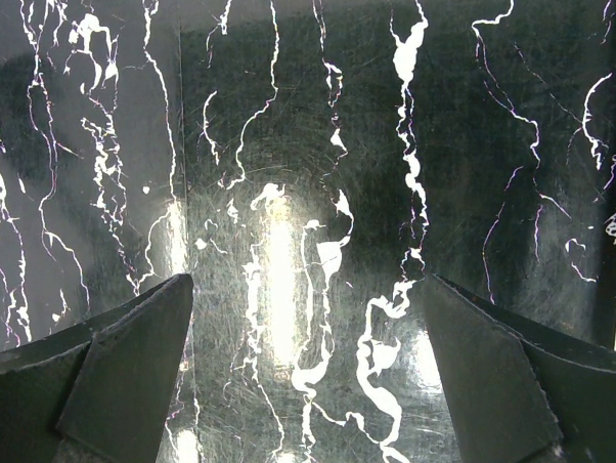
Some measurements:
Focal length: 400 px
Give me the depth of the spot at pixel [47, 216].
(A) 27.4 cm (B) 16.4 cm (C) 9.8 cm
A
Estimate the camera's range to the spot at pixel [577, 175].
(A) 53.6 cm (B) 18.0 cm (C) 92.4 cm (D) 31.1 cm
B
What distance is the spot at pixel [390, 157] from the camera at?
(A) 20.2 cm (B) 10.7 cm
A
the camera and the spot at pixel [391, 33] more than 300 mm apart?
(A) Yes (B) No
B
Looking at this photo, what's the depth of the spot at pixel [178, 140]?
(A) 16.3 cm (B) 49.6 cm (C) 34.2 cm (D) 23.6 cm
D
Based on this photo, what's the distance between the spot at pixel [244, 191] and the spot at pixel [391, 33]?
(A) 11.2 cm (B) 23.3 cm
A
